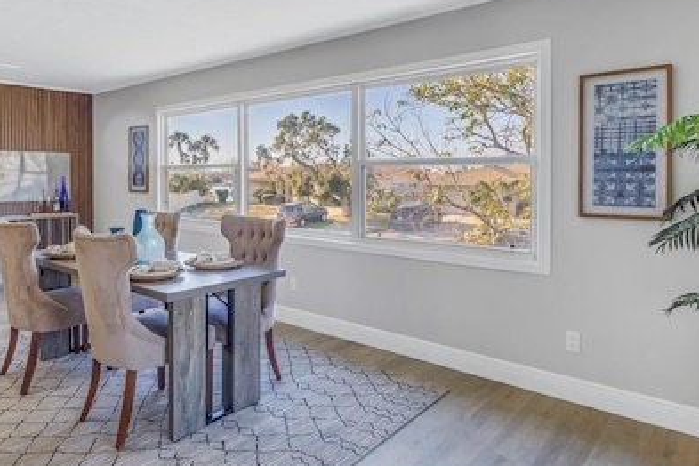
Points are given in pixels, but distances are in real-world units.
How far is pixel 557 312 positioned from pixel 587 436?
71cm

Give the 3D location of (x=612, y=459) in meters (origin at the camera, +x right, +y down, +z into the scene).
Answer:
(1.20, 1.05, 2.74)

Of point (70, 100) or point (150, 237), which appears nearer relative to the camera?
point (150, 237)

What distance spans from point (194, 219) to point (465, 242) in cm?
304

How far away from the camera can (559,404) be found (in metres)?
3.34

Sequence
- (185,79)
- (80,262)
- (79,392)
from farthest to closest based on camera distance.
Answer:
(185,79) > (79,392) > (80,262)

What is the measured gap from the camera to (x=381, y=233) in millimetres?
4277

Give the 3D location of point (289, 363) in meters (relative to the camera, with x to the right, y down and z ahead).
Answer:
(-0.44, 0.92, 3.82)

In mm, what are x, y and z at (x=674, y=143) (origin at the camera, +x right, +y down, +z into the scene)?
(1326, -378, 2411)

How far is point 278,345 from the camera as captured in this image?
4.19m

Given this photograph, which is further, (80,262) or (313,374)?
(313,374)

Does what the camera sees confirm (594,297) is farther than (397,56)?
No

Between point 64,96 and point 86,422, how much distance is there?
5.12 metres

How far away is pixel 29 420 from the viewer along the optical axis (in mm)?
2755

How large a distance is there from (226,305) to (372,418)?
101 centimetres

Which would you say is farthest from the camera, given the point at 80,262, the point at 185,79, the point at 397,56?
the point at 185,79

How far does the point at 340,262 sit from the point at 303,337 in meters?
0.68

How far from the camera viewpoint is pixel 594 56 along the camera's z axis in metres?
3.16

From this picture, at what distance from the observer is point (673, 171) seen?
2.96 meters

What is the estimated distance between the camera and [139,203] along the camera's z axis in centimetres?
629

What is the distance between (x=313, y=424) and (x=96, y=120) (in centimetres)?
555

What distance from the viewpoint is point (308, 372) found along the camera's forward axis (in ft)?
12.0

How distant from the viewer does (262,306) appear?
3294 millimetres
